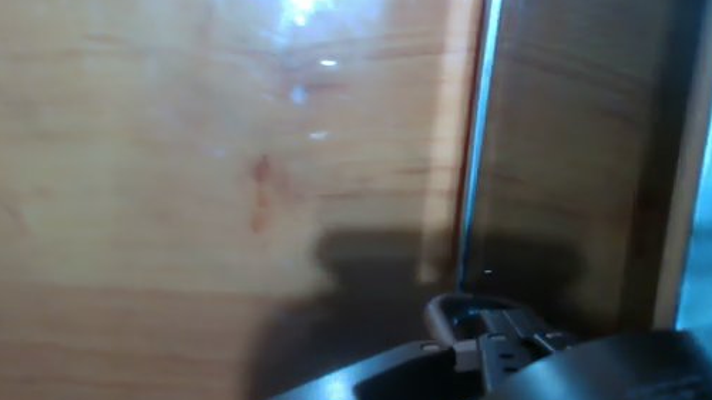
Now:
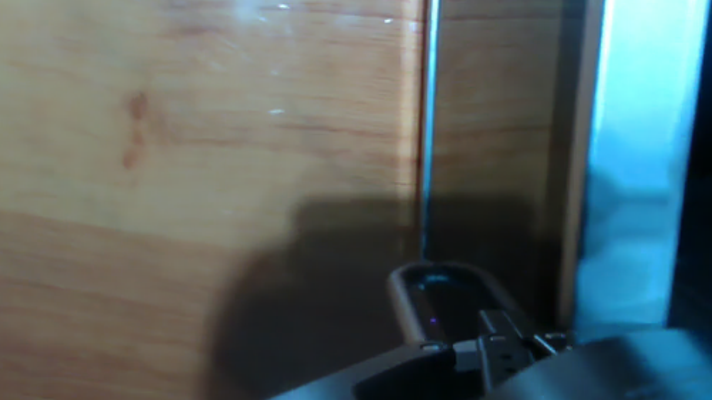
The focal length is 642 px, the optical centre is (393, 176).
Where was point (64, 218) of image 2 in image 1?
[199, 290]
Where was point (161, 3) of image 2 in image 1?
[275, 66]
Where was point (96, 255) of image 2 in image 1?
[232, 323]
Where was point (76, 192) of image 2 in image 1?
[208, 263]
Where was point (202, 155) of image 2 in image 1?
[327, 211]
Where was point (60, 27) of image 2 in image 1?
[180, 102]
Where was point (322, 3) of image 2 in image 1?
[430, 45]
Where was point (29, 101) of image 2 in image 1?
[156, 178]
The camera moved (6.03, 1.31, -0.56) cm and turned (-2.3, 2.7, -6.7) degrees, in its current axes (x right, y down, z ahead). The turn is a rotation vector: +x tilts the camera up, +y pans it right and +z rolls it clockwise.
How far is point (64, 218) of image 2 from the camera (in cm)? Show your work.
Match in image 1: (199, 290)
Lens distortion: small
Without the rotation = (199, 290) rotated by (2.3, -2.7, 6.7) degrees = (156, 240)
Parallax in x = 156 - 64 = 92 px
Pixels from centre = 156 - 393 = -237 px
Depth = (focal length * move right - pixels from centre * move ahead) / parallax = (642 * 6.03 - (-237) * (-0.56)) / 92 = (3871.26 - 132.72) / 92 = 3738.54 / 92 = 40.6 cm
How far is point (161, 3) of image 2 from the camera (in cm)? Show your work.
Match in image 1: (275, 66)
Lens distortion: small
Without the rotation = (275, 66) rotated by (2.3, -2.7, 6.7) degrees = (258, 23)
Parallax in x = 258 - 161 = 97 px
Pixels from centre = 258 - 393 = -135 px
Depth = (focal length * move right - pixels from centre * move ahead) / parallax = (642 * 6.03 - (-135) * (-0.56)) / 97 = (3871.26 - 75.6) / 97 = 3795.66 / 97 = 39.1 cm
